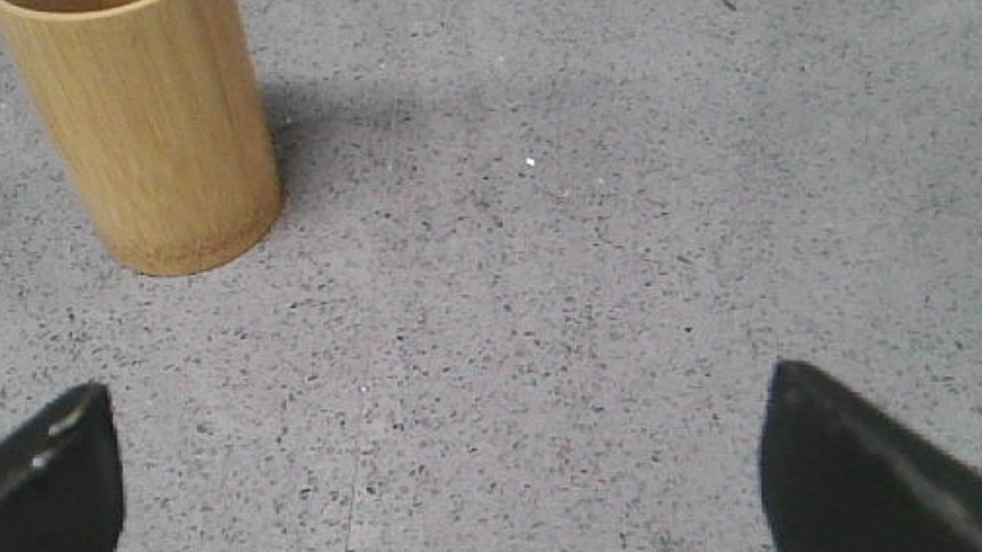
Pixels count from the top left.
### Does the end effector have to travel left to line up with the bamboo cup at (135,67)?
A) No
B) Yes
B)

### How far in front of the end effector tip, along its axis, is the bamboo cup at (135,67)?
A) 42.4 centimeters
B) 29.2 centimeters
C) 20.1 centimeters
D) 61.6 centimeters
C)

